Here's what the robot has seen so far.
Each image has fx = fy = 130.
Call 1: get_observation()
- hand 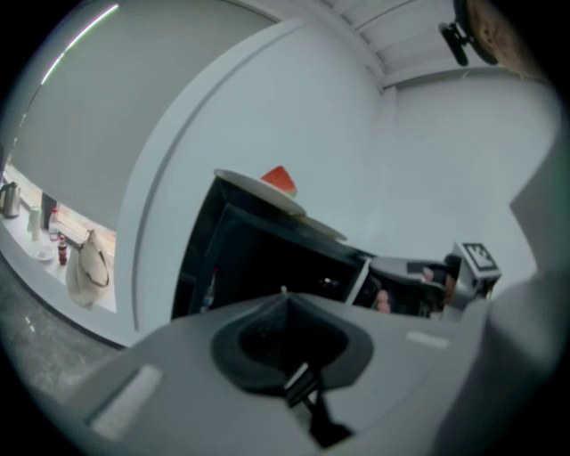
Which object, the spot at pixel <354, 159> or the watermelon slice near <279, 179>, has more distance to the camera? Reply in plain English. Of the spot at pixel <354, 159> and the watermelon slice near <279, 179>, the one with the larger depth is the spot at pixel <354, 159>.
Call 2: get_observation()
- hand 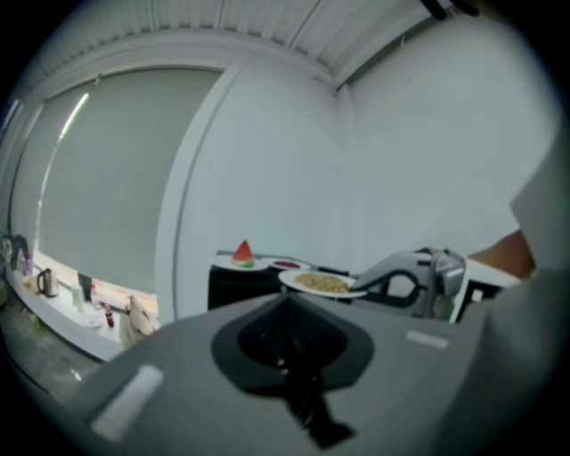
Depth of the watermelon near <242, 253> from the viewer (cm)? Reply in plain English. The range from the camera to the watermelon near <242, 253> is 31.5 cm.
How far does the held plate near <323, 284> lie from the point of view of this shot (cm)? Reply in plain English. The distance from the camera to the held plate near <323, 284> comes out to 18.8 cm.
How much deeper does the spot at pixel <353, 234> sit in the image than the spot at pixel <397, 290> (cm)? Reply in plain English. In this image, the spot at pixel <353, 234> is behind the spot at pixel <397, 290> by roughly 30.5 cm.
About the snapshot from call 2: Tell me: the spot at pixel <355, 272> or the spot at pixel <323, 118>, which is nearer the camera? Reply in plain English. Between the spot at pixel <323, 118> and the spot at pixel <355, 272>, the nearer to the camera turns out to be the spot at pixel <355, 272>.
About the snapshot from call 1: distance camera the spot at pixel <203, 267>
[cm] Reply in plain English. Along the camera's viewing axis, the spot at pixel <203, 267> is 12.6 cm out.
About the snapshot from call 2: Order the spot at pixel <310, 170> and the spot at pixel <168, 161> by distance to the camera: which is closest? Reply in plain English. Of the spot at pixel <310, 170> and the spot at pixel <168, 161>, the camera is closer to the spot at pixel <168, 161>.
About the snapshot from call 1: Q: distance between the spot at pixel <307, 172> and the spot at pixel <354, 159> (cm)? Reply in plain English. The spot at pixel <307, 172> and the spot at pixel <354, 159> are 36.0 cm apart.
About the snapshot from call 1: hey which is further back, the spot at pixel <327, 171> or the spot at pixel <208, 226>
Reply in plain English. Of the spot at pixel <327, 171> and the spot at pixel <208, 226>, the one sitting further away is the spot at pixel <327, 171>.
